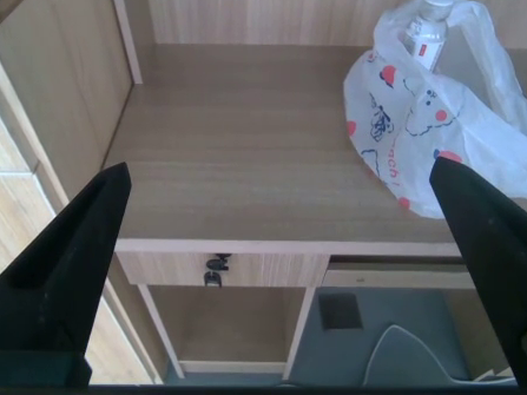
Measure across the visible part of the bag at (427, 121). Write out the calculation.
True span ~ 24.3 cm
Opposite edges: (360, 153), (516, 80)
Apparent span = sqrt((516 - 360)**2 + (153 - 80)**2) = 172 px
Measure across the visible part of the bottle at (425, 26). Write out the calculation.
True span ~ 4.7 cm
Opposite edges: (411, 21), (446, 35)
Apparent span = sqrt((446 - 411)**2 + (35 - 21)**2) = 38 px
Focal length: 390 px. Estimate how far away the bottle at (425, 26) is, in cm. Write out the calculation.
Depth = focal length * true span / apparent span = 390 * 4.7 / 38 = 48.2 cm
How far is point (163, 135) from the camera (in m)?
0.576
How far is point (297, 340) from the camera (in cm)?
78.6
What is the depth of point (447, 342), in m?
1.054
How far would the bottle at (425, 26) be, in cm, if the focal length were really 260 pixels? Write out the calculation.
Depth = focal length * true span / apparent span = 260 * 4.7 / 38 = 32.2 cm
